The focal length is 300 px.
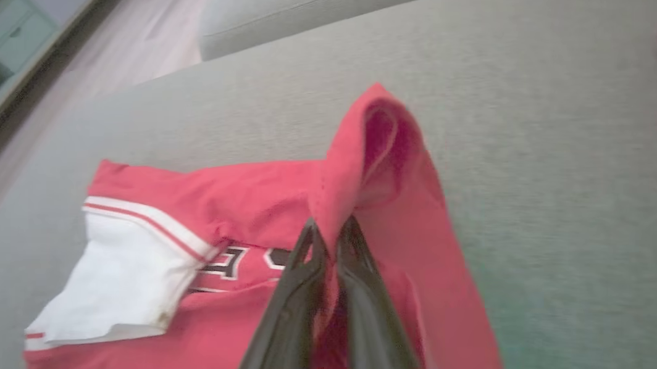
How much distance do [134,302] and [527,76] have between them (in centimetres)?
31.5

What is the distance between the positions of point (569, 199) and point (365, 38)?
0.232 meters

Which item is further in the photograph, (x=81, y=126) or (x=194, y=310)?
(x=81, y=126)

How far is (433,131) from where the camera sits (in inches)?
8.31

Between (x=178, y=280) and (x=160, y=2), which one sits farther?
(x=160, y=2)

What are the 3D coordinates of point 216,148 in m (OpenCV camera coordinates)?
(-0.105, -0.034, 0.287)

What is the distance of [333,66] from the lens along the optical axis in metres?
0.296

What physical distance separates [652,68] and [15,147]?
2366 millimetres

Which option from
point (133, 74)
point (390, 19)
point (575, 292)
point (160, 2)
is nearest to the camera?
point (575, 292)

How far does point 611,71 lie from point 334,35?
24.5 cm

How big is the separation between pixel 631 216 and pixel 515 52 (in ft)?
0.461

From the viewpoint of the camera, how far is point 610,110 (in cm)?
17.9

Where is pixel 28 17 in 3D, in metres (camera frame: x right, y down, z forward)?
(-1.805, -1.009, 1.770)

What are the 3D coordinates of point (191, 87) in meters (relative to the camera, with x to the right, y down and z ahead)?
(-0.172, -0.121, 0.384)

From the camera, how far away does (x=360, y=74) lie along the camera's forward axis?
0.897 ft

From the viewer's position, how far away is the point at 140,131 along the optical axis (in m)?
0.365

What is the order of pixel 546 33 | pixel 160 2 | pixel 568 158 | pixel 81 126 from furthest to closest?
pixel 160 2, pixel 81 126, pixel 546 33, pixel 568 158

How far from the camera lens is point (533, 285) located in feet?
0.484

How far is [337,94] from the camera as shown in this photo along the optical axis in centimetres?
26.9

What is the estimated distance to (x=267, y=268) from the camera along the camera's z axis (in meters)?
0.192

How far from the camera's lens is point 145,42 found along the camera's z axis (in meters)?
1.669

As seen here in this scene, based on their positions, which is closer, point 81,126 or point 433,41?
point 433,41

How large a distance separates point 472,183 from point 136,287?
0.782 ft
